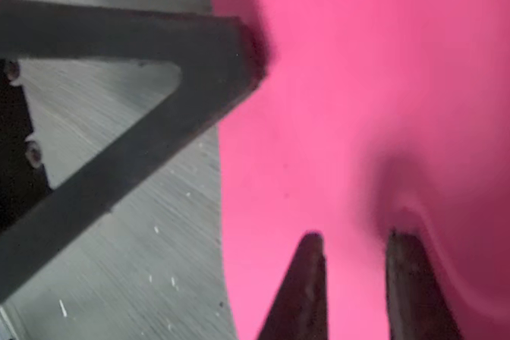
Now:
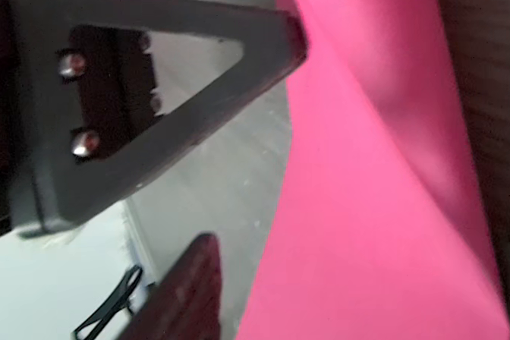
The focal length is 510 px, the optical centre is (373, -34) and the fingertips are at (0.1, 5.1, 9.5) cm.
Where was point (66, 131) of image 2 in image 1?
out of view
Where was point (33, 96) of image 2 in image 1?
out of view
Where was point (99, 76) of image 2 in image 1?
out of view
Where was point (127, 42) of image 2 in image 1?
out of view
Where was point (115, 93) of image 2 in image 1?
out of view
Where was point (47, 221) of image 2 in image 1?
out of view
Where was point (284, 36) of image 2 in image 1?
[238, 50]
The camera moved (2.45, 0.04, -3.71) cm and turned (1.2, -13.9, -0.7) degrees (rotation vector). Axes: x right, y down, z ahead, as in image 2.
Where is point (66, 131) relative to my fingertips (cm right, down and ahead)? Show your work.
Same point in image 1: out of view, so can't triangulate
Depth by eye ≈ 13.9 cm
Right of the camera ≈ -8.4 cm
Down from the camera ≈ 4.2 cm
Offset = (right, down, depth) − fingertips = (-8.4, 4.2, 13.9) − (0.1, 5.1, 9.5) = (-8.5, -0.9, 4.4) cm
Between the fingers? no
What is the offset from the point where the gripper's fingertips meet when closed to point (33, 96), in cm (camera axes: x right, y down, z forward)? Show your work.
Same point in image 1: out of view, so can't triangulate
Depth by eye ≈ 14.0 cm
Right of the camera ≈ -9.3 cm
Down from the camera ≈ 3.3 cm
Offset = (right, down, depth) − fingertips = (-9.3, 3.3, 14.0) − (0.1, 5.1, 9.5) = (-9.4, -1.8, 4.5) cm
Between the fingers? no
